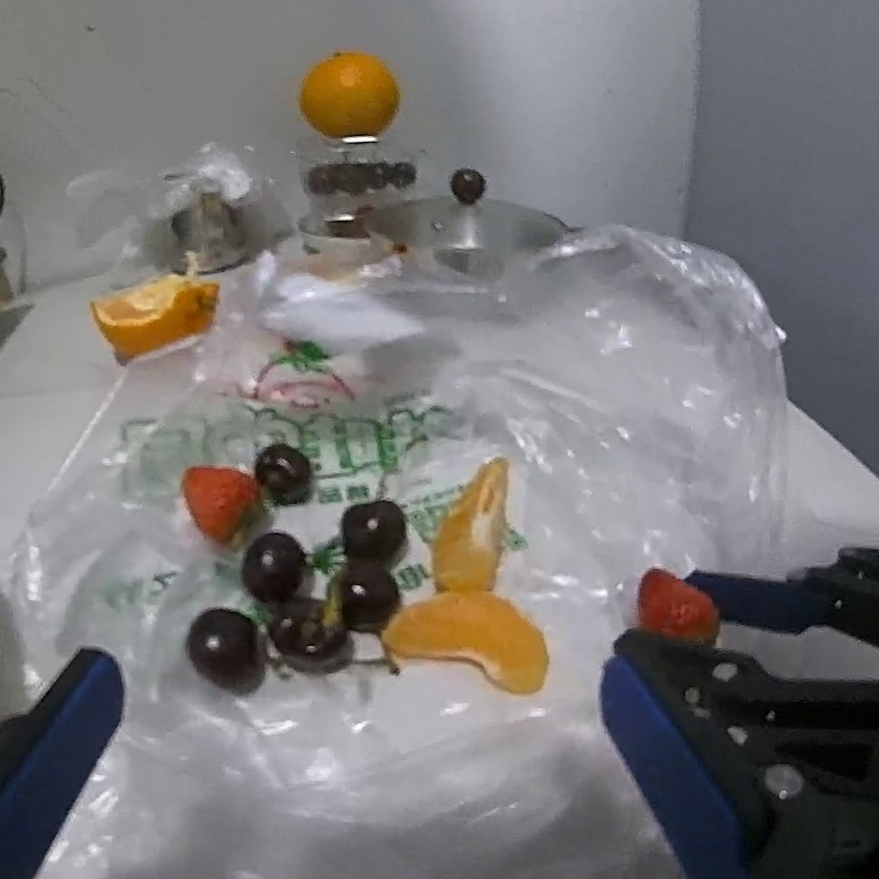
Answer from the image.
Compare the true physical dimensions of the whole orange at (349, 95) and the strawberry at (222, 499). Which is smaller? strawberry
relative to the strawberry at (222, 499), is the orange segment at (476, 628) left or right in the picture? right
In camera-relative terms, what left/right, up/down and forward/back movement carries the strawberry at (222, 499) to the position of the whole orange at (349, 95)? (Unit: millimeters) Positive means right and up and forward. [48, 360, 200]
